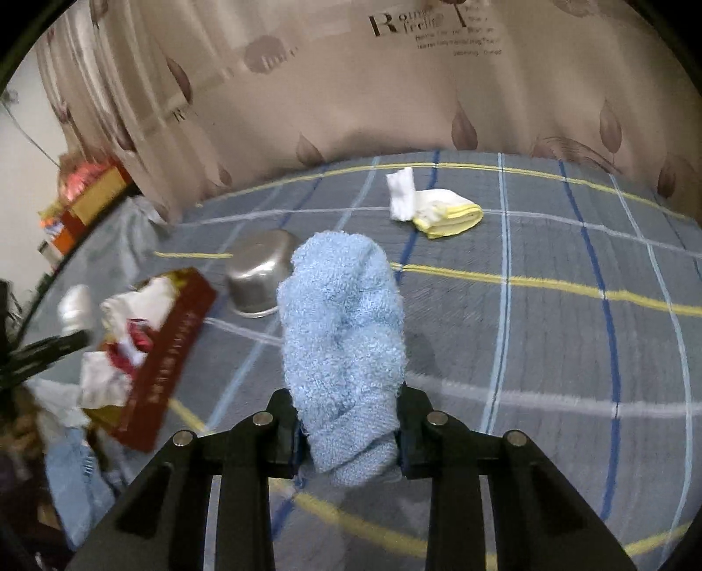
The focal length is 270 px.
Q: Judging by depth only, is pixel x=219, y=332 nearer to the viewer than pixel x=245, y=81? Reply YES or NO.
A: YES
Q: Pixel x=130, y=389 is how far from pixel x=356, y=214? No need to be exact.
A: A string stretched from pixel x=356, y=214 to pixel x=130, y=389 would measure 345 millimeters.
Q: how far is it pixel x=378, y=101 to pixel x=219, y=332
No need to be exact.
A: The distance separating pixel x=378, y=101 and pixel x=219, y=332 is roughly 410 millimeters.
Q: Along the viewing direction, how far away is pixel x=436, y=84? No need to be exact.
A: The estimated depth of pixel x=436, y=84 from the camera is 293 millimeters.
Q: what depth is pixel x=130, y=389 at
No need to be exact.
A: The distance from the camera to pixel x=130, y=389 is 189 millimeters.
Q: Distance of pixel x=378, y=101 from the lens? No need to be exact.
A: The distance between the camera and pixel x=378, y=101 comes out to 349 millimeters.
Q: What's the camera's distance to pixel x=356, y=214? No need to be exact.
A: Pixel x=356, y=214 has a depth from the camera of 354 millimeters.
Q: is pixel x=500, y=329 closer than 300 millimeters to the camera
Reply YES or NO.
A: YES
